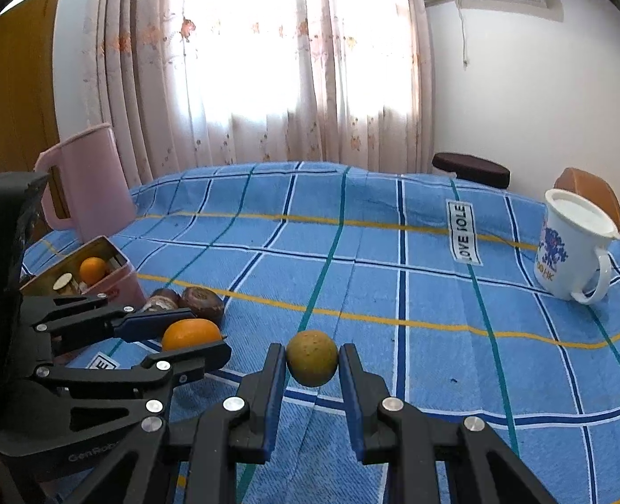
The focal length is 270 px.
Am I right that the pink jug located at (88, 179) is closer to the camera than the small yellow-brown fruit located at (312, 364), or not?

No

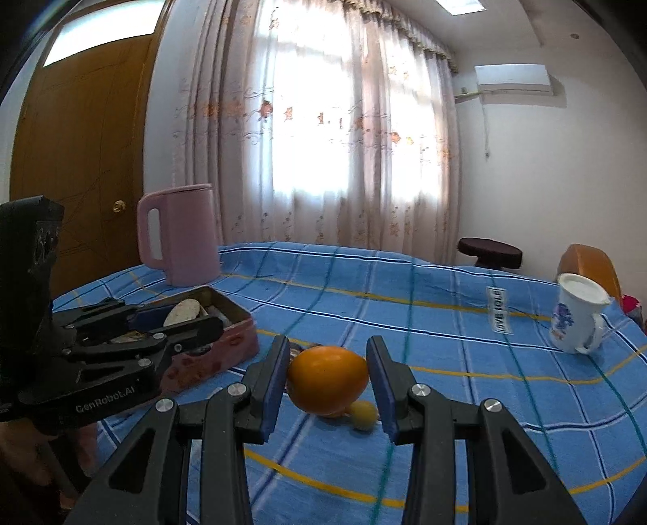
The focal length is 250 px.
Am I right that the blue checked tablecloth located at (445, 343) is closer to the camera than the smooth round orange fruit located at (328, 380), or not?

No

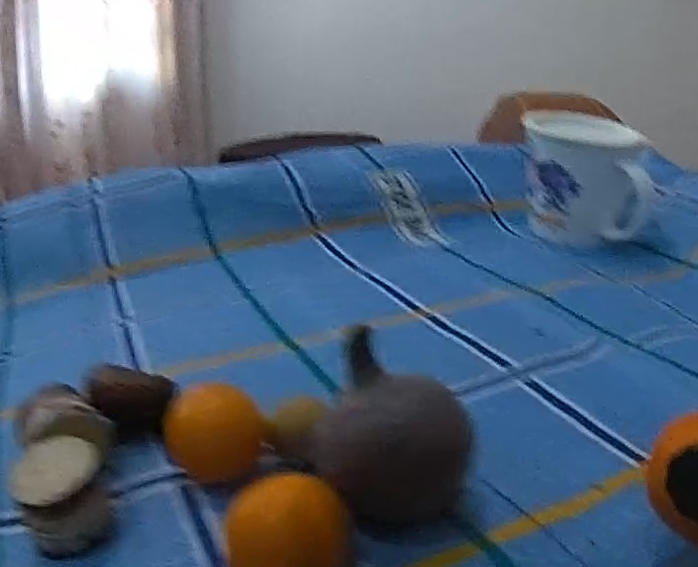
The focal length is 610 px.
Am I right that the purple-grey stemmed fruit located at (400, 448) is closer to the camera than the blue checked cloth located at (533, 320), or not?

Yes

